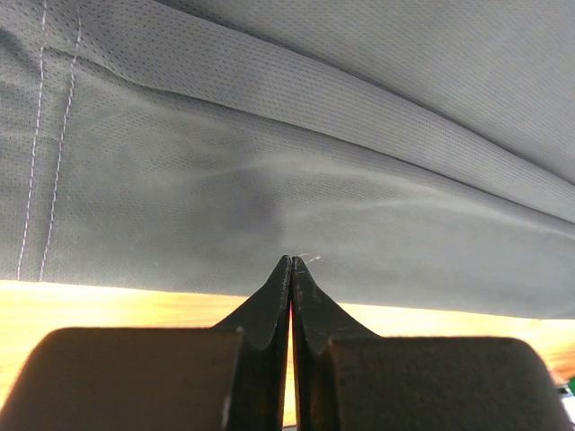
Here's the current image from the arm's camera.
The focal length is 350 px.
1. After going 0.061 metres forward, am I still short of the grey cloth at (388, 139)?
No
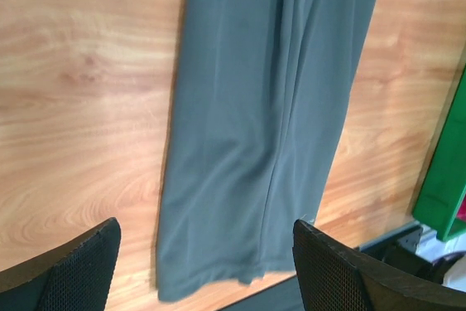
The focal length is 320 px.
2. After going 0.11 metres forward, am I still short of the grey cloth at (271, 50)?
Yes
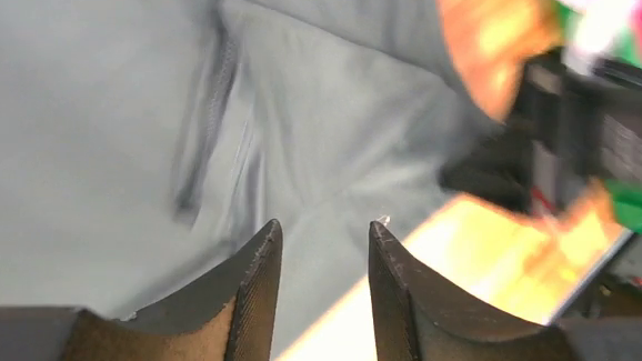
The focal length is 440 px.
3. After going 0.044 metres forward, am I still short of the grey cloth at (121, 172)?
Yes
